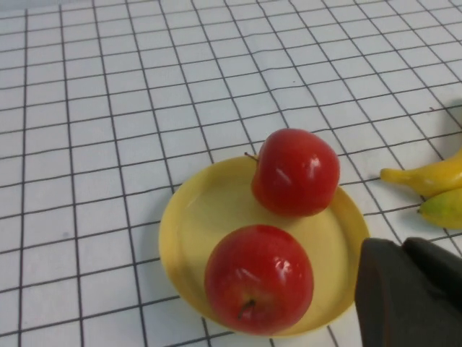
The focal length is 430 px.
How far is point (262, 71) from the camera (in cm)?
55.7
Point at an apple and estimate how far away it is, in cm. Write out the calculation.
Position in the image: (258, 282)
Opposite edges: (234, 231), (283, 329)
Span in pixels = sqrt((283 - 234)^2 + (329 - 231)^2) = 110 px
Actual span ≈ 7.7 cm
Depth = focal length * actual span / span in pixels = 430 * 7.7 / 110 = 30.1 cm
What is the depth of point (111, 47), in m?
0.594
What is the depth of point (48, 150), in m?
0.479
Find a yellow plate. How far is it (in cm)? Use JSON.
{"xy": [214, 204], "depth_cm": 42.6}
